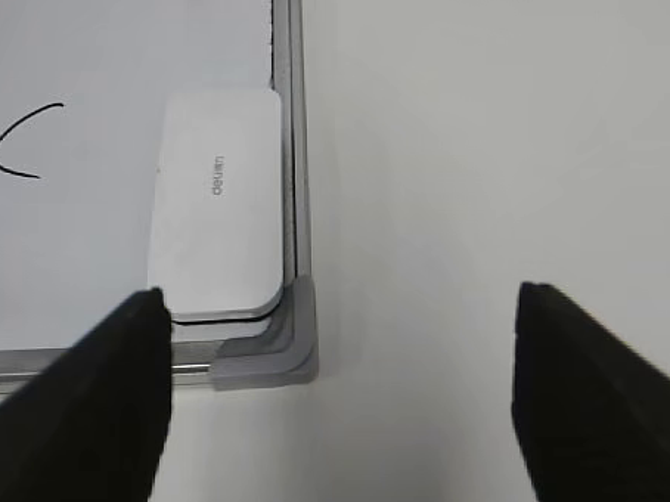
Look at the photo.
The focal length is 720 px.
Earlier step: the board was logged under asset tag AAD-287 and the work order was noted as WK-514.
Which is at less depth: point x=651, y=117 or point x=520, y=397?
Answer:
Point x=520, y=397
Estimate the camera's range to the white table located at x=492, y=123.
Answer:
16.4 inches
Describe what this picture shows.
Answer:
A white rounded block rests on the corner of a framed whiteboard with marker lines on it, against a plain pale surface, with two dark gripper fingers at the bottom.
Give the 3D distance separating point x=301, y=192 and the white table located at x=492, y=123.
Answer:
4.8 inches
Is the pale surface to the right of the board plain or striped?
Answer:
Plain
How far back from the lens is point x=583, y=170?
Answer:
15.7 inches
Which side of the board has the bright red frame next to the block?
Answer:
The frame is grey, not red.
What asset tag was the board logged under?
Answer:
The board was logged under asset tag AAD-287.
